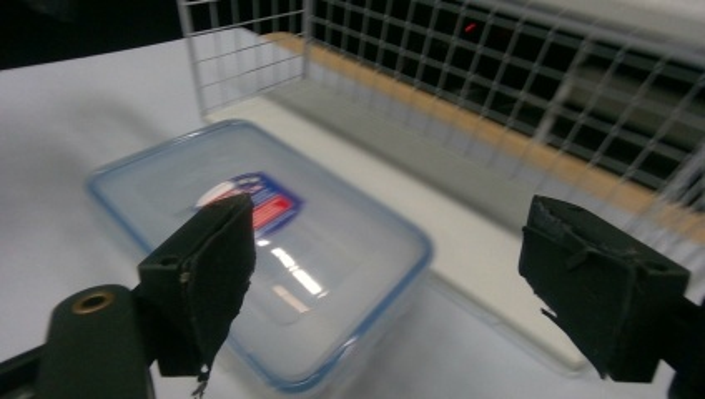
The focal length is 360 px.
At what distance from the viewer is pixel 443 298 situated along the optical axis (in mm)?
264

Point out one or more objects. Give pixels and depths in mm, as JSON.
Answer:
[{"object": "box", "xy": [266, 241], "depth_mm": 197}]

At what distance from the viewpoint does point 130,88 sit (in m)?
0.43

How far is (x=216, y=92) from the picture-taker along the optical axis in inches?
17.52

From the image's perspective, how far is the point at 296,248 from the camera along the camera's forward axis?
0.645ft

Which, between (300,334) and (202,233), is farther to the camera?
(300,334)

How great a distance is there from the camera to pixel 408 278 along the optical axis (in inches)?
7.76

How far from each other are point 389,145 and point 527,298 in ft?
0.65

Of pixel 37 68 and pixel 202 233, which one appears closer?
pixel 202 233

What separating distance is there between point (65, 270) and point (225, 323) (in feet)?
0.78

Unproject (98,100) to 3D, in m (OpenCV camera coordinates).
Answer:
(-0.285, -0.111, 0.404)

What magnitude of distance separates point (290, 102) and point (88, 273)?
0.27 m

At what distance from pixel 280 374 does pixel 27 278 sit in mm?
206

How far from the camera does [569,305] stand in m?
0.08

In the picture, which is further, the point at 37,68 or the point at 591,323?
the point at 37,68

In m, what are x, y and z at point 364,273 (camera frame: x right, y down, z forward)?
(0.007, 0.040, 0.193)

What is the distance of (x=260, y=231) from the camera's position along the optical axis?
0.664 ft

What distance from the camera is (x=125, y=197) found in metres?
0.21
